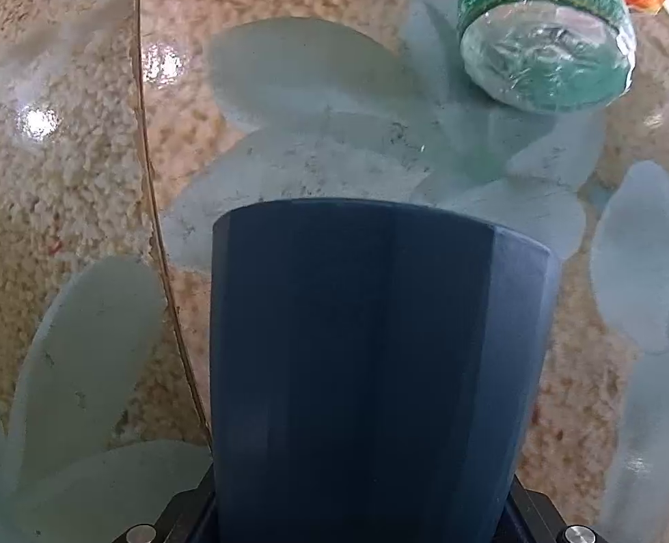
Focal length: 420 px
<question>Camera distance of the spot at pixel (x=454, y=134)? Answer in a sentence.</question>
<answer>The spot at pixel (x=454, y=134) sits about 0.146 metres away.</answer>
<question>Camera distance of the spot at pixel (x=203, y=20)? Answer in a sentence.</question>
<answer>The spot at pixel (x=203, y=20) sits about 0.151 metres away.</answer>
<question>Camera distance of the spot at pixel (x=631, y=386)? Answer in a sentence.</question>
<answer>The spot at pixel (x=631, y=386) sits about 0.133 metres away.</answer>
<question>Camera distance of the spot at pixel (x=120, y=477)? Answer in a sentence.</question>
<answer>The spot at pixel (x=120, y=477) sits about 0.117 metres away.</answer>
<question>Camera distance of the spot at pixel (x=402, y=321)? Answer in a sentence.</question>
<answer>The spot at pixel (x=402, y=321) sits about 0.059 metres away.</answer>
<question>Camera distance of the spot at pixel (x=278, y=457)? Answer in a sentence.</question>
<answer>The spot at pixel (x=278, y=457) sits about 0.062 metres away.</answer>
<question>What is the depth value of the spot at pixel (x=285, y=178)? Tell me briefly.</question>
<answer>Roughly 0.139 metres.</answer>
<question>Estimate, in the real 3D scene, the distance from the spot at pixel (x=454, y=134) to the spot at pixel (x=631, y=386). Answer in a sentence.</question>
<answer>It comes to 0.121 metres.</answer>
